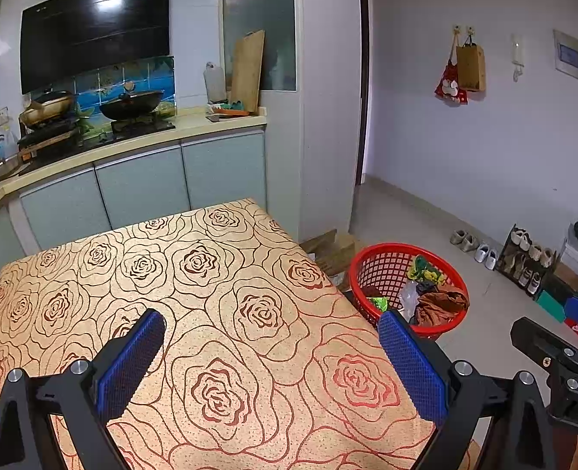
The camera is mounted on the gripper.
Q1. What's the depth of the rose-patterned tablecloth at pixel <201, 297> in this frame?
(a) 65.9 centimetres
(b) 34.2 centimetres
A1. b

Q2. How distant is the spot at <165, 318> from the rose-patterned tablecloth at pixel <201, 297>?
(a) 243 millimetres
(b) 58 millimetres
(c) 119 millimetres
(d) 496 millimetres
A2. b

